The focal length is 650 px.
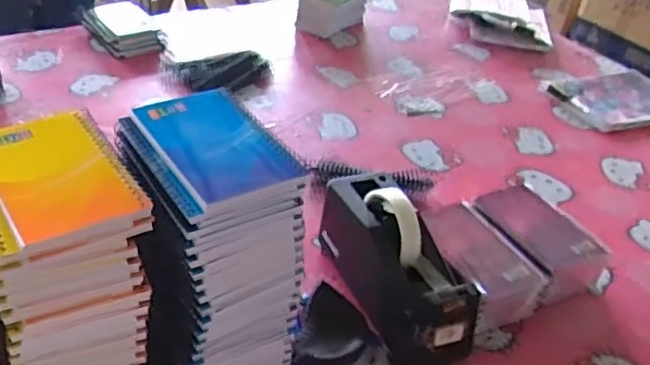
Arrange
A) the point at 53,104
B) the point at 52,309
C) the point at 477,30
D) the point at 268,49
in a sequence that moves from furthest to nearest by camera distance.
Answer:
the point at 477,30, the point at 268,49, the point at 53,104, the point at 52,309

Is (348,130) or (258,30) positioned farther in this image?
(258,30)

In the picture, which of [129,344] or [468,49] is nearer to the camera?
[129,344]

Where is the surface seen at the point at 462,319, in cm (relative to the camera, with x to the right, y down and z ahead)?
(12.5, 12.6, 62.6)

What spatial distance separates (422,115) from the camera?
1.06 m

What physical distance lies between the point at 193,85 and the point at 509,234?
54.8 centimetres

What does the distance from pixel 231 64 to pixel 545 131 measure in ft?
1.69

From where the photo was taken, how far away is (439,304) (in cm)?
60.5

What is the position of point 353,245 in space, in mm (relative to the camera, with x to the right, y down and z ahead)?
(28, 65, 690)

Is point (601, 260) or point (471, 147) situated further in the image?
point (471, 147)

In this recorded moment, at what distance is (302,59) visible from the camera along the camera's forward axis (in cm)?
119.4

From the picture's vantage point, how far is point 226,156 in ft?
1.50

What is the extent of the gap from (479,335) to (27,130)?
0.50 meters

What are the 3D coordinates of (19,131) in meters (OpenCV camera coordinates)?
(-0.218, -0.036, 0.442)

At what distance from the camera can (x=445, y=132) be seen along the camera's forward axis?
102.6 cm

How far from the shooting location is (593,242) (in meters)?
0.75

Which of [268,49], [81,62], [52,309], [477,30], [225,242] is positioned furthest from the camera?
[477,30]

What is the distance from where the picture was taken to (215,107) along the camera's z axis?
0.50 metres

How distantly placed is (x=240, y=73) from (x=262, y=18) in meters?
0.29

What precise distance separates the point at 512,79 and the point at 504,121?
7.12 inches

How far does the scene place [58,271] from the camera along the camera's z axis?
15.06 inches

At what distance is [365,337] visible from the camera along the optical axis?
2.123 feet

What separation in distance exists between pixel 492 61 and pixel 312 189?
1.931ft
